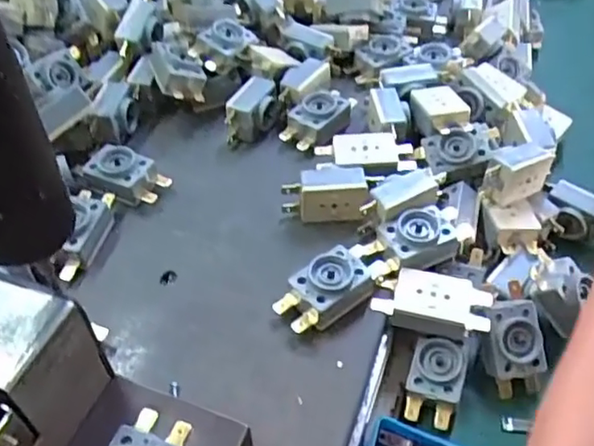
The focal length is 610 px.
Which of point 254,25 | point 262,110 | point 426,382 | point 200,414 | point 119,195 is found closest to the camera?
point 200,414

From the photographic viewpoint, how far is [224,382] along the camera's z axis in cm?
29.5

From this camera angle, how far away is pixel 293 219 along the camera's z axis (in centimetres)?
36.3

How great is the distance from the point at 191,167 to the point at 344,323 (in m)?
0.150

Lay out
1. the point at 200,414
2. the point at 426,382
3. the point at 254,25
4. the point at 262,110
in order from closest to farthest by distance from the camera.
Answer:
1. the point at 200,414
2. the point at 426,382
3. the point at 262,110
4. the point at 254,25

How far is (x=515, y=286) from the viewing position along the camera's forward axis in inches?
12.90

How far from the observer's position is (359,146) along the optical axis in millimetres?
371

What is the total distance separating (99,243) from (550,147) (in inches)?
10.81

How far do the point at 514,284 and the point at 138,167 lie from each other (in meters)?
0.227

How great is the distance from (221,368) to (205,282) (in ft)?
0.180

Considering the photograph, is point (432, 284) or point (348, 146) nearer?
point (432, 284)

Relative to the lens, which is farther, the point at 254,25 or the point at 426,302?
the point at 254,25

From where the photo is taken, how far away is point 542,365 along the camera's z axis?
0.316 metres

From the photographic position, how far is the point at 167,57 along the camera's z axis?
1.323ft

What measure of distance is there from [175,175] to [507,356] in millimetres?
222

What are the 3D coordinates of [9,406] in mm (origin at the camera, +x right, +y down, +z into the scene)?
(-99, 63, 211)

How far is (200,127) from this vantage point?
42.5 centimetres

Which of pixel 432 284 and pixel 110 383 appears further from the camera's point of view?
pixel 432 284

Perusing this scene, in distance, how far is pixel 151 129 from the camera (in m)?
0.424

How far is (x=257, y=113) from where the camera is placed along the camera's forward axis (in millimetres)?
402

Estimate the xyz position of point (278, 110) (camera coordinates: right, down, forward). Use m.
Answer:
(-0.012, -0.077, 0.417)

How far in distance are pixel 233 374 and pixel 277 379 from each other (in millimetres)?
21

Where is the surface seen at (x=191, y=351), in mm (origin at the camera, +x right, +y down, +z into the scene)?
(-53, 64, 306)
